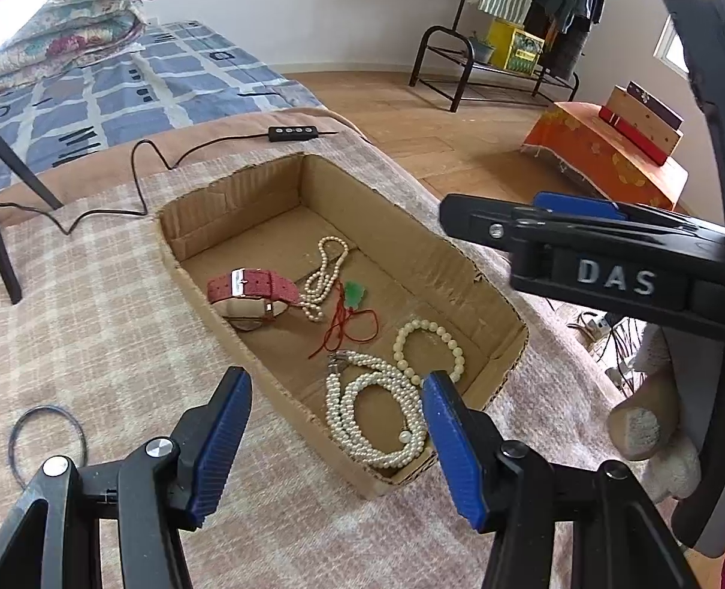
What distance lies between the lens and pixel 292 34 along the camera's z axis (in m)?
1.36

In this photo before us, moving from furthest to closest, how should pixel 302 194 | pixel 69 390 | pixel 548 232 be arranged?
pixel 302 194 → pixel 69 390 → pixel 548 232

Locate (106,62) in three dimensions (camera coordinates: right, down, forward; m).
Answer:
(-0.644, -0.596, 0.635)

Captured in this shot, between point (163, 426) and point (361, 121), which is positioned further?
point (361, 121)

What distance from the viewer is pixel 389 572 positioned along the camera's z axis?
0.606 feet

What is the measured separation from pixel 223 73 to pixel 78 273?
608 millimetres

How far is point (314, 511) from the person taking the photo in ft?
0.66

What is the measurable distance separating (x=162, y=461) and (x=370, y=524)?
0.597 feet

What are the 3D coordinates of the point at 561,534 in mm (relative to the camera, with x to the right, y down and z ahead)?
(161, 189, 214)

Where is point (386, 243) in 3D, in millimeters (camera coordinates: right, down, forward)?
(22, -45, 325)

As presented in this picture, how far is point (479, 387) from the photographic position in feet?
0.82

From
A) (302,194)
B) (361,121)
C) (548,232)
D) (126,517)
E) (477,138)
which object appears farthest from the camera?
(477,138)

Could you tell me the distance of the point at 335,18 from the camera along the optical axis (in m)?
1.41

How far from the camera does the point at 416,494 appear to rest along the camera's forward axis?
22.1 cm

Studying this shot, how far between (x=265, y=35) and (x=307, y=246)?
1505mm

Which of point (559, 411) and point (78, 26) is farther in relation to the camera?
point (78, 26)

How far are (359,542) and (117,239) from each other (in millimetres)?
329

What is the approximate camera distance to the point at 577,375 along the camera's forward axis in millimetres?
311

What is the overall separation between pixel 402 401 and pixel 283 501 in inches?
4.13

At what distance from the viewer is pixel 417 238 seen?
11.97 inches

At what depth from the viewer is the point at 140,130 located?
44.6cm

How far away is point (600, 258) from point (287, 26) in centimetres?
175.7

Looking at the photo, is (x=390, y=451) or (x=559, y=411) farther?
(x=559, y=411)
